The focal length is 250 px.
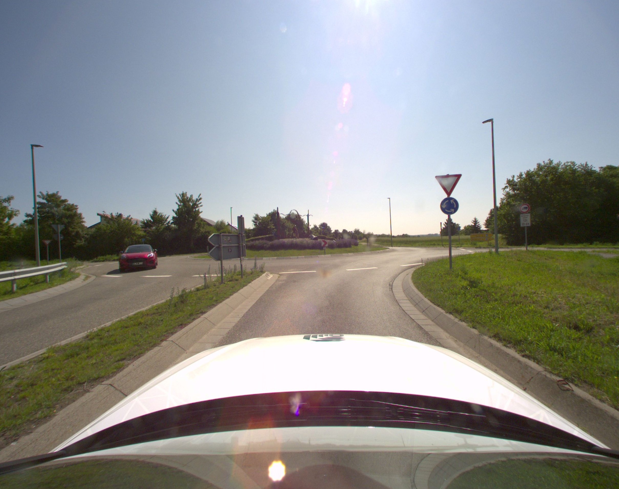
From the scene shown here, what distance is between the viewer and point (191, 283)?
9.47m

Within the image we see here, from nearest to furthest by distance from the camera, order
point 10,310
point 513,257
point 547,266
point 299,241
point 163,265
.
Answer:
point 10,310
point 547,266
point 513,257
point 163,265
point 299,241

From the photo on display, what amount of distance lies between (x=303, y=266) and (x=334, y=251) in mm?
9314

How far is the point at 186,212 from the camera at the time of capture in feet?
148

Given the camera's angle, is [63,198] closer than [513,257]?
No

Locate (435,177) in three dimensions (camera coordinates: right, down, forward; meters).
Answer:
(4.35, -2.26, 8.32)

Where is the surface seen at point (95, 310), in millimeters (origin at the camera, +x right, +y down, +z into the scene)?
(-5064, 1548, 6170)

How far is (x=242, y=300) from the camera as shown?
6.17 m

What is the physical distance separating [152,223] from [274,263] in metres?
39.1

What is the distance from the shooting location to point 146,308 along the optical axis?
6.02m

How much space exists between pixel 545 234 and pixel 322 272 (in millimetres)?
45732

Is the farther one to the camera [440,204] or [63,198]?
[63,198]

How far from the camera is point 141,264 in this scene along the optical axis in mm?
15384

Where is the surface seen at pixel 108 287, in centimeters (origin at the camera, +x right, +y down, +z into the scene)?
(-748, 156, 964)

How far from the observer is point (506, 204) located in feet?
133

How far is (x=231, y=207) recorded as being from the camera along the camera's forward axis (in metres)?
45.1

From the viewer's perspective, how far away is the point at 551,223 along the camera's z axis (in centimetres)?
3713

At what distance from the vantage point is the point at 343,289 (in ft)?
24.1

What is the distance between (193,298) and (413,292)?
5358 mm

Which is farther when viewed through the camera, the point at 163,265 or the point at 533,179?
the point at 533,179

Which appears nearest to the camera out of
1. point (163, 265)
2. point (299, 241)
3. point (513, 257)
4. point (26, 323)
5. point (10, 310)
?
point (26, 323)

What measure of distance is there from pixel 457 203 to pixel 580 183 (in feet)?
150

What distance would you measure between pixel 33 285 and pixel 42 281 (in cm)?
146
